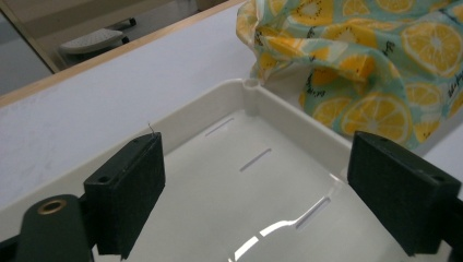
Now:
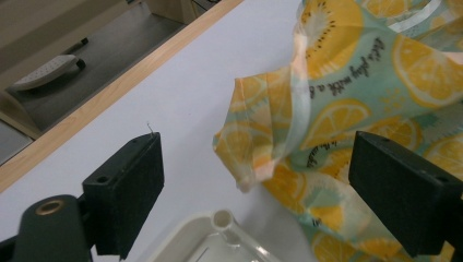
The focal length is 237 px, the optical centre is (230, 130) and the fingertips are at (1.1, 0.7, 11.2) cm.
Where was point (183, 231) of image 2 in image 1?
[219, 93]
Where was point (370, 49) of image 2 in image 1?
out of view
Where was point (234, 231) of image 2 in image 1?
[260, 91]
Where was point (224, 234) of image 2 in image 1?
[250, 97]
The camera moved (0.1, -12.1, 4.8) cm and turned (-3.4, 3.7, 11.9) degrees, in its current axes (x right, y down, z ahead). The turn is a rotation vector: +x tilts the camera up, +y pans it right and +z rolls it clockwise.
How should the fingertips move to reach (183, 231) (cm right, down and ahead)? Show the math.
Match in image 1: (219, 93)
Lens distortion: small
Without the rotation = (219, 93) rotated by (3.4, -3.7, -11.9) degrees = (194, 83)
Shift in y = 83 - 231 = -148 px
Pixels from centre = 83 - 130 = -47 px
Depth = (focal length · move down - pixels from centre · move ahead) / shift = (237 · (-12.1) - (-47) · 4.8) / (-148) = (-2867.7 - (-225.6)) / (-148) = -2642.1 / (-148) = 17.9 cm
Right of the camera = (x - centre x) · depth / focal length = (183 - 230) · 17.9 / 237 = -3.5 cm
Down from the camera = (y - centre y) · depth / focal length = (231 - 130) · 17.9 / 237 = 7.6 cm
Offset = (right, down, depth) - fingertips = (-3.5, 7.6, 17.9) - (1.1, 0.7, 11.2) = (-4.6, 6.9, 6.7) cm
Between the fingers? no
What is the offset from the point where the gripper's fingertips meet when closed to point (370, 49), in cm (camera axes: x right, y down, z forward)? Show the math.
Match in image 1: out of view, so can't triangulate
Estimated depth ≈ 13.8 cm
Right of the camera ≈ 8.3 cm
Down from the camera ≈ -4.8 cm
Offset = (right, down, depth) - fingertips = (8.3, -4.8, 13.8) - (1.1, 0.7, 11.2) = (7.2, -5.5, 2.6) cm
Between the fingers? no
